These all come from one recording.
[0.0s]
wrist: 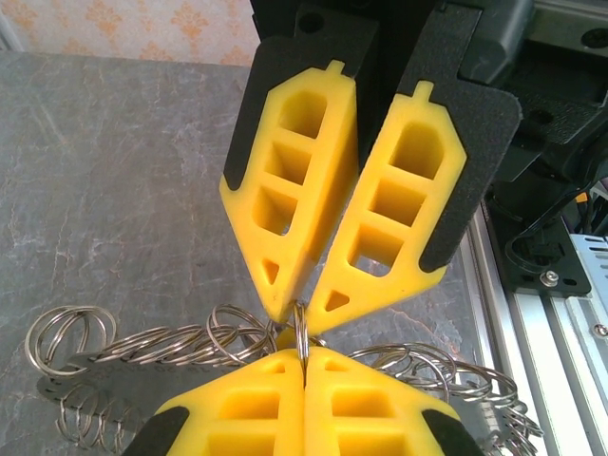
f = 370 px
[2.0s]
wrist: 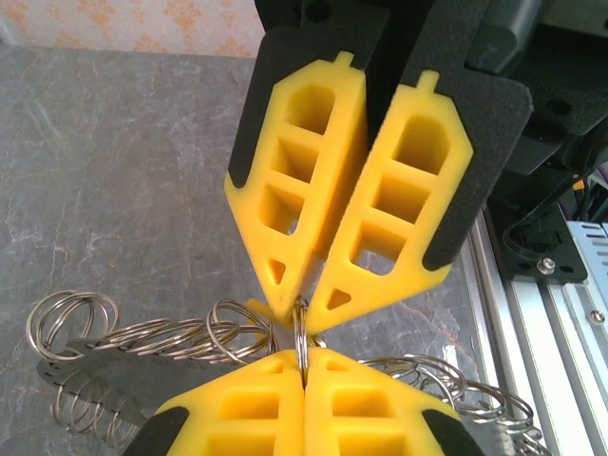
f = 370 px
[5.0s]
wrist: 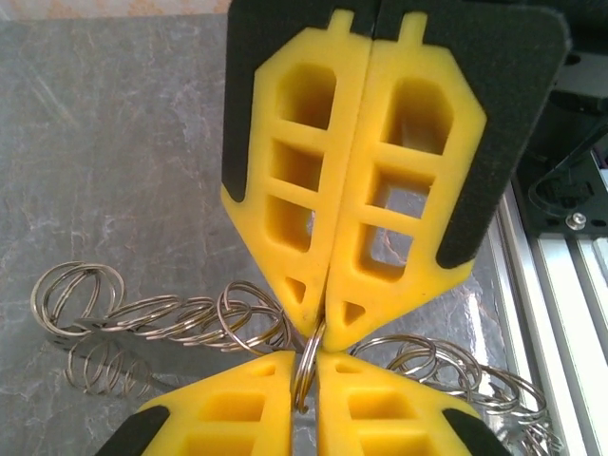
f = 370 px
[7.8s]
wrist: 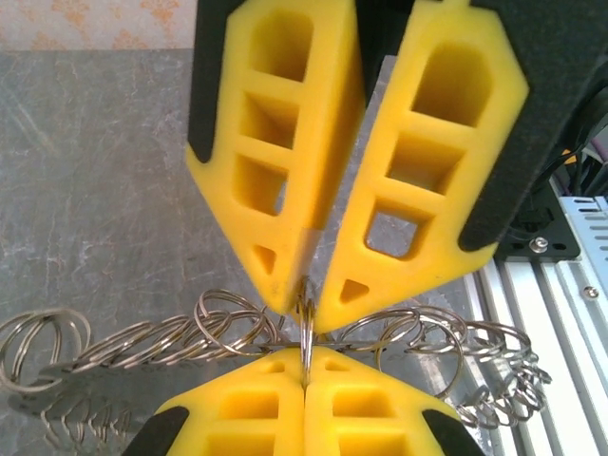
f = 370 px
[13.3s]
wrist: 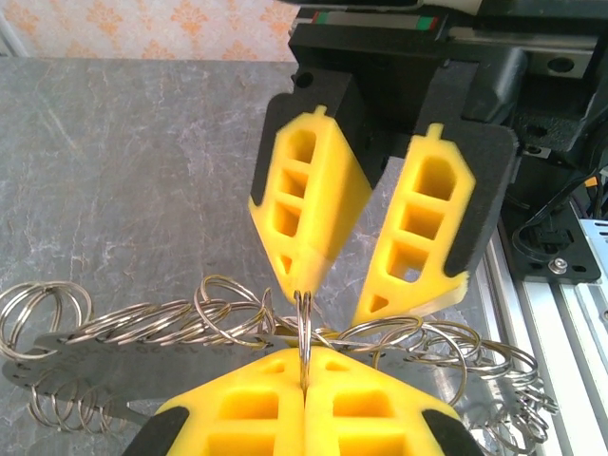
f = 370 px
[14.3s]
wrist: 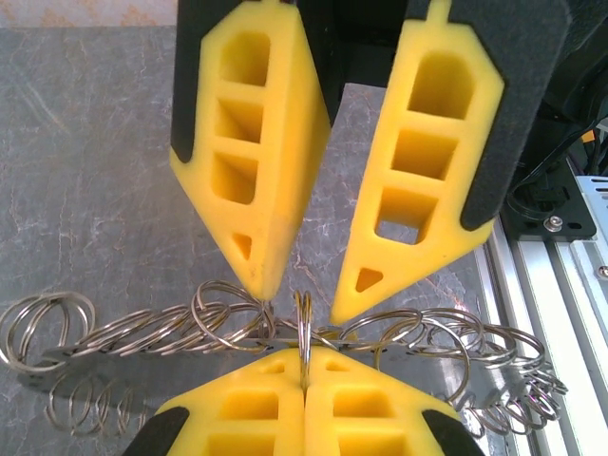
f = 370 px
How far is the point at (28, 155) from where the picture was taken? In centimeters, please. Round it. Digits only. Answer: 40
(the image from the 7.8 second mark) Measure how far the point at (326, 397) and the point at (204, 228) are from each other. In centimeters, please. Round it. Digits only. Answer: 30
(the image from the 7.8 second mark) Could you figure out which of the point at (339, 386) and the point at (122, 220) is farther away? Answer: point at (122, 220)
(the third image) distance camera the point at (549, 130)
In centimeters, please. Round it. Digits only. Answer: 30
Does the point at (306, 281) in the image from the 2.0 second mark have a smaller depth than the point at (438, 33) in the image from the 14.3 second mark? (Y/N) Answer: N
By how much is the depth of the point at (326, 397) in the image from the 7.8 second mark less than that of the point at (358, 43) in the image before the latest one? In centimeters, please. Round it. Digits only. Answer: 5
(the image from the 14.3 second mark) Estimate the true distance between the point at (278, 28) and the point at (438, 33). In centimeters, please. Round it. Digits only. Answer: 3
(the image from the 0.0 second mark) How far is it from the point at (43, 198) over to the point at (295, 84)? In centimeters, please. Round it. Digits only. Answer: 39
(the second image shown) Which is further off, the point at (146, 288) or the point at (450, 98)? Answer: point at (146, 288)
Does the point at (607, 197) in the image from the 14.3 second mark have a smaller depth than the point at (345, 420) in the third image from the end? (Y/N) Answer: N
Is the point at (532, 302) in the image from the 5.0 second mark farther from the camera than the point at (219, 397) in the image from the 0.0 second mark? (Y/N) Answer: Y
